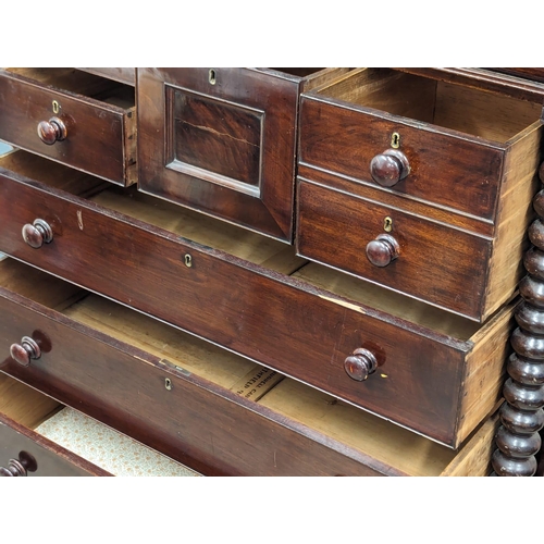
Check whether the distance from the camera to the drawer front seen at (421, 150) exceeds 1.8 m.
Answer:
yes
